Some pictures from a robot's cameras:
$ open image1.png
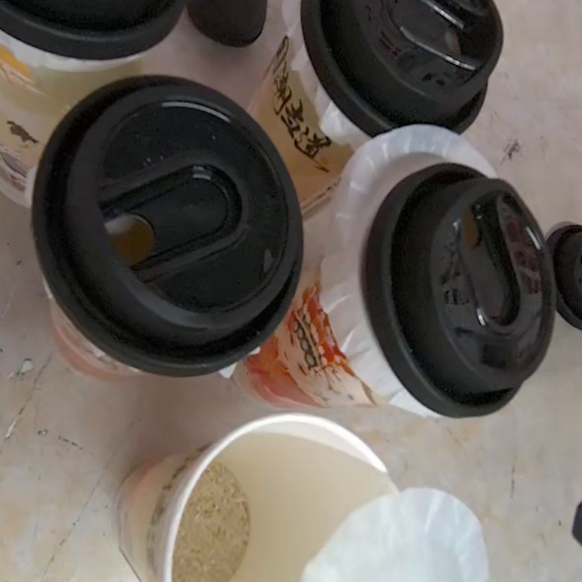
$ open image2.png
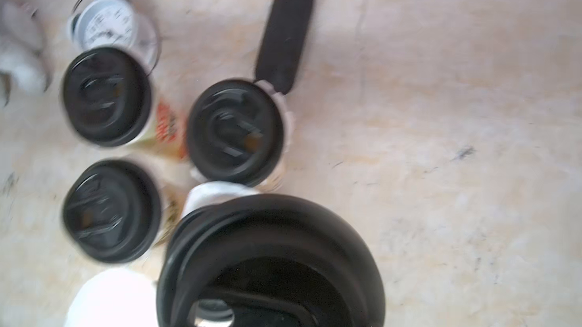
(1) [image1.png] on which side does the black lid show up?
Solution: left
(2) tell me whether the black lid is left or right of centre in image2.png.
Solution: left
